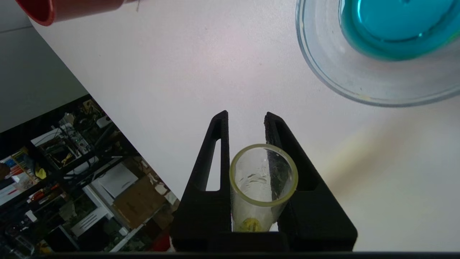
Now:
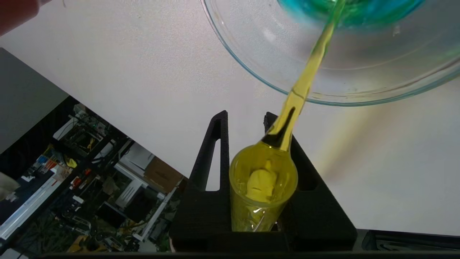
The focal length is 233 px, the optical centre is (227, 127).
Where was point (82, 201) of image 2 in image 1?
[34, 219]
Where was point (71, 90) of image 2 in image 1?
[94, 88]
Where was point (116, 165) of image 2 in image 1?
[86, 187]
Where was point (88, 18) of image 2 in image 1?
[153, 23]
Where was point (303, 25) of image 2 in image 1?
[351, 53]
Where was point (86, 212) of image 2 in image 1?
[32, 235]
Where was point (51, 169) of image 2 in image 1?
[14, 176]
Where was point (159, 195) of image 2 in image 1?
[121, 229]
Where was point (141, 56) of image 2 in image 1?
[191, 62]
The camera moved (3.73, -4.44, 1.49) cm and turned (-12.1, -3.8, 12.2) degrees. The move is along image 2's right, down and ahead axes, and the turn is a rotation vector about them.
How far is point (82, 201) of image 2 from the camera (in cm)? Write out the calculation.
Match in image 1: (34, 219)
Lens distortion: small
Corrected for the turn = (34, 219) rotated by (12.1, 3.8, -12.2) degrees = (87, 195)
Parallax in y = 195 − 201 = -6 px, too small to triangulate
Estimated depth ≈ 227.9 cm
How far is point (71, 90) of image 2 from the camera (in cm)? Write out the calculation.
Match in image 1: (94, 88)
Lens distortion: small
Corrected for the turn = (94, 88) rotated by (12.1, 3.8, -12.2) degrees = (98, 66)
Parallax in x = 98 − 71 = 27 px
Pixels from centre = 98 − 227 = -129 px
Depth = (focal length × move right − pixels from centre × move ahead) ÷ parallax = (233 × 3.73 − (-129) × 1.49) ÷ 27 = (869.09 − (-192.21)) ÷ 27 = 1061.3 ÷ 27 = 39.3 cm
